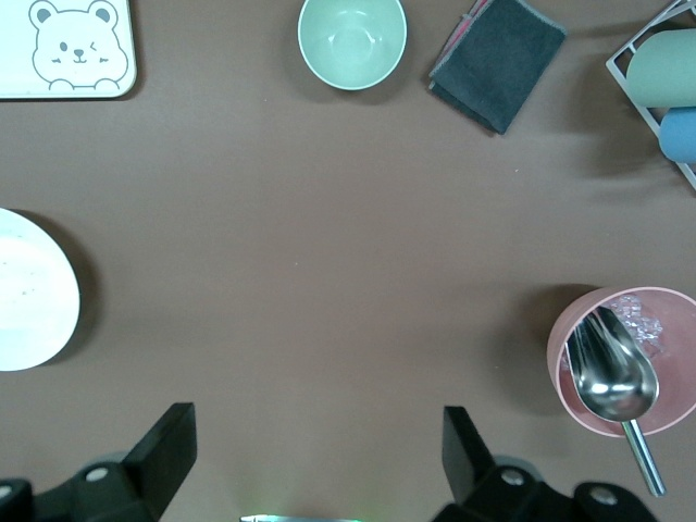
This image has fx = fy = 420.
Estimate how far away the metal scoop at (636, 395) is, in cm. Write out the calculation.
Real size ~ 7.8 cm
Edge pixels: (605, 419), (657, 381)
Apparent size = sqrt((657 - 605)**2 + (419 - 381)**2) = 64 px
Depth = focal length * real size / apparent size = 420 * 7.8 / 64 = 51.2 cm
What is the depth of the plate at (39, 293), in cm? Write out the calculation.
Real size ~ 18.6 cm
Edge pixels: (39, 227), (39, 363)
Apparent size = 363 - 227 = 136 px
Depth = focal length * real size / apparent size = 420 * 18.6 / 136 = 57.4 cm
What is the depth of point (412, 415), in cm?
62.0
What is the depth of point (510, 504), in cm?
9.5
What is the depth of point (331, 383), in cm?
60.9
